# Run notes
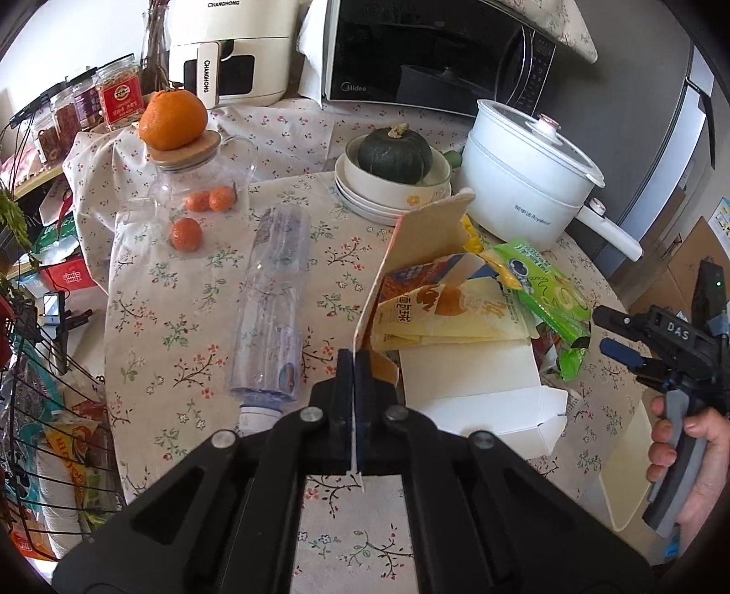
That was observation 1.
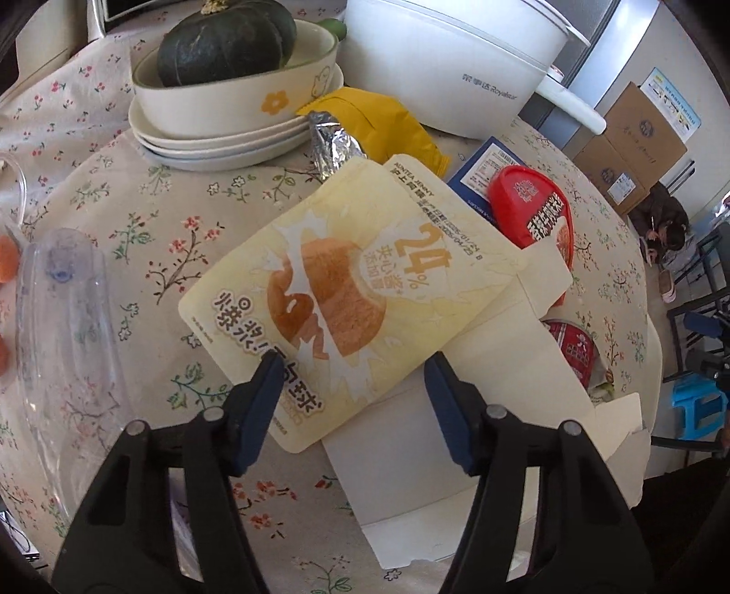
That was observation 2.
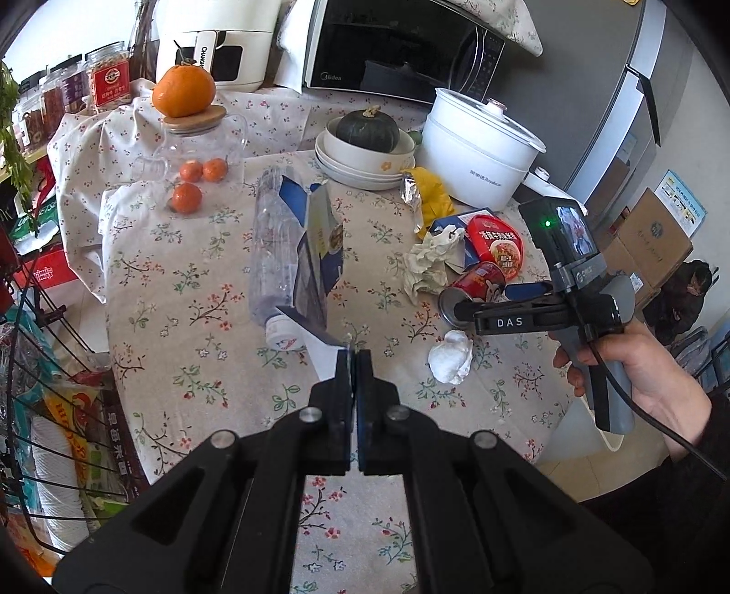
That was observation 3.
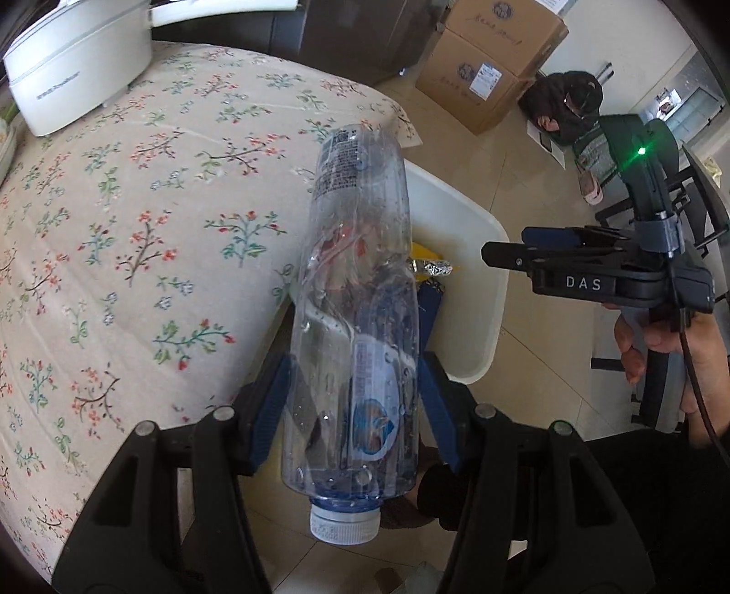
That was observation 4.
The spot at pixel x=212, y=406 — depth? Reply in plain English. Estimated at 141 millimetres.
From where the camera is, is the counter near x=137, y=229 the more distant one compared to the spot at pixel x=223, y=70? no
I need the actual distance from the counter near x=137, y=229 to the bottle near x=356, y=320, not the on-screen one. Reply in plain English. I'd say 177 millimetres.
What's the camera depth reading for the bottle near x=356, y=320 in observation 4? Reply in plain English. The depth is 110 millimetres.
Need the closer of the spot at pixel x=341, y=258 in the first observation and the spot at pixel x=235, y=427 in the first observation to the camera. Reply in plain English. Closer: the spot at pixel x=235, y=427 in the first observation
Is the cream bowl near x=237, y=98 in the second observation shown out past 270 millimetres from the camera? no
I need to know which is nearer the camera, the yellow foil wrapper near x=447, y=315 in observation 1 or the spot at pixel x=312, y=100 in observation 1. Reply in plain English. The yellow foil wrapper near x=447, y=315 in observation 1 sits closer.
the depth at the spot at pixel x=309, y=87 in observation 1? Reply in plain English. Approximately 414 millimetres.
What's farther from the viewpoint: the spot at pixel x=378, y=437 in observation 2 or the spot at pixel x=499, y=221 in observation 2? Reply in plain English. The spot at pixel x=499, y=221 in observation 2 is further away.
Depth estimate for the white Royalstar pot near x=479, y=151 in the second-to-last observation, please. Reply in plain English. 386 millimetres or so.
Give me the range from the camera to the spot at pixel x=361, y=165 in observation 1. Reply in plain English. Roughly 346 millimetres from the viewpoint.
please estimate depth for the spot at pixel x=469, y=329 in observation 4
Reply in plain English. Roughly 314 millimetres from the viewpoint.
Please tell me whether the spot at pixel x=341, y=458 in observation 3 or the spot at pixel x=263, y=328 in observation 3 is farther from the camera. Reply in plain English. I'd go with the spot at pixel x=263, y=328 in observation 3.
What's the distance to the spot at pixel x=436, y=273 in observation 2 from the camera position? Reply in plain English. It's 120 millimetres away.
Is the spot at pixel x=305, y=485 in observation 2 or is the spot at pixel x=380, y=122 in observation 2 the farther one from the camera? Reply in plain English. My answer is the spot at pixel x=380, y=122 in observation 2.
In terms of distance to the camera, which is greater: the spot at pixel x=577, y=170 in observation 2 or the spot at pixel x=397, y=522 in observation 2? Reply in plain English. The spot at pixel x=577, y=170 in observation 2 is farther.
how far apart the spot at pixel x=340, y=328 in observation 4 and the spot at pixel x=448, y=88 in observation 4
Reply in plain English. Around 1074 millimetres, point to point.
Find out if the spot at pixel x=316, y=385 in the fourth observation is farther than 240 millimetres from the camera no
